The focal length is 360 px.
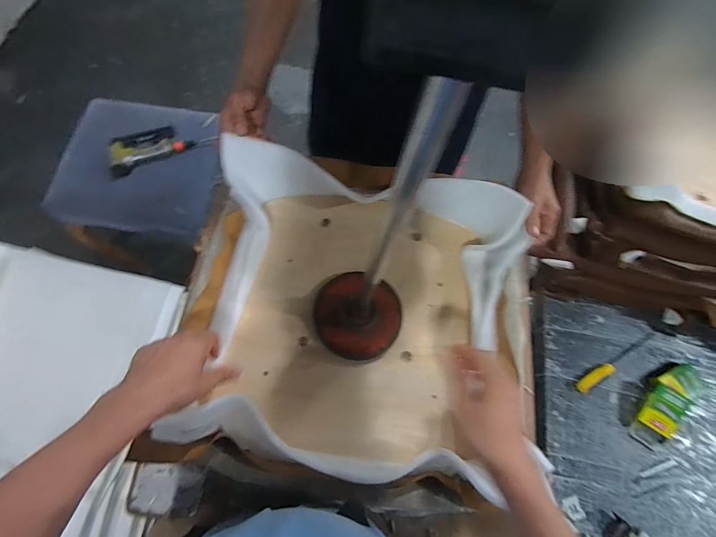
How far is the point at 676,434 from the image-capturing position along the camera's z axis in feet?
2.940

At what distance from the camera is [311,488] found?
49.3 cm

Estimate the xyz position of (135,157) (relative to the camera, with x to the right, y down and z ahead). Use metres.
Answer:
(-0.673, -0.334, 1.082)

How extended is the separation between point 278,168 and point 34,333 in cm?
98.9

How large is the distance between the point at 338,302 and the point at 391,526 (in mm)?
345

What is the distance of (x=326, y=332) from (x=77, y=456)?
1.096 feet

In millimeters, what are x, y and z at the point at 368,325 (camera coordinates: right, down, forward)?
(17, 91, 578)

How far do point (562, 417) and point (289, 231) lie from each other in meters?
0.807

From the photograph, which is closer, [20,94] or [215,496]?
[215,496]

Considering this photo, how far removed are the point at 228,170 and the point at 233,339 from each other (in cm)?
28.1

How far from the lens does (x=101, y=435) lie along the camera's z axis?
0.355m

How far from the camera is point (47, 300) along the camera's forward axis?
1.078 m

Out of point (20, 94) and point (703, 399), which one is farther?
point (20, 94)

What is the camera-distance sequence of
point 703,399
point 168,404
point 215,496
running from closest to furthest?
point 168,404 → point 215,496 → point 703,399

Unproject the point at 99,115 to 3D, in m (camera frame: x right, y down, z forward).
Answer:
(-0.804, -0.477, 1.114)

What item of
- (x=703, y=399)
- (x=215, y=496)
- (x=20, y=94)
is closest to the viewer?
(x=215, y=496)

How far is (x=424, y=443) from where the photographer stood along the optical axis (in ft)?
1.749

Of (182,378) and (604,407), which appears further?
(604,407)

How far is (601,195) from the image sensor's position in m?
0.841

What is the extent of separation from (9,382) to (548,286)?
1.551 m

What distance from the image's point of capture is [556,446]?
872 mm

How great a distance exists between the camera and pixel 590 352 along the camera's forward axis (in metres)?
0.959

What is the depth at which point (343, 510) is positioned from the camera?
430 millimetres
